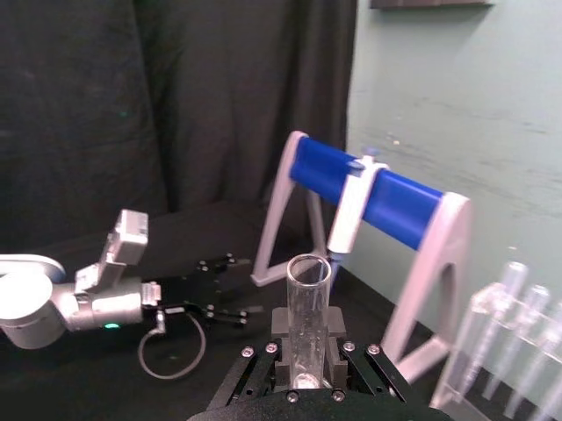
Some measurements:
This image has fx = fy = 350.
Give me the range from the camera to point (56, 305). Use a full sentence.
From where the picture was taken, point (56, 305) is about 38.0 centimeters away.
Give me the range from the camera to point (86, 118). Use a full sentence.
From where the picture was taken, point (86, 118) is about 66.7 centimeters away.
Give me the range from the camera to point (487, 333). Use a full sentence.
From where the picture was taken, point (487, 333) is about 35.5 centimeters away.
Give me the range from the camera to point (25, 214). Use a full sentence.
From where the picture was taken, point (25, 214) is about 69.2 centimeters away.
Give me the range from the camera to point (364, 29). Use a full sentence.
From where the picture was taken, point (364, 29) is about 85.0 centimeters away.
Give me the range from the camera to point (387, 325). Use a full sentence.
From where the picture was taken, point (387, 325) is about 56.8 centimeters away.
